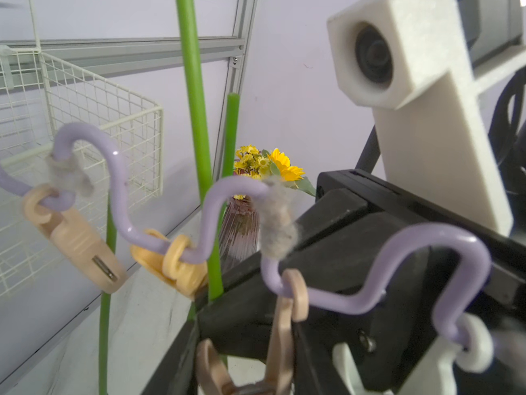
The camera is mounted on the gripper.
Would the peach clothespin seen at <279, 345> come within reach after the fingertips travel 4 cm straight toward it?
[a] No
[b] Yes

b

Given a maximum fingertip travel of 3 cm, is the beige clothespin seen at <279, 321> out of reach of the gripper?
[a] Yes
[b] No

b

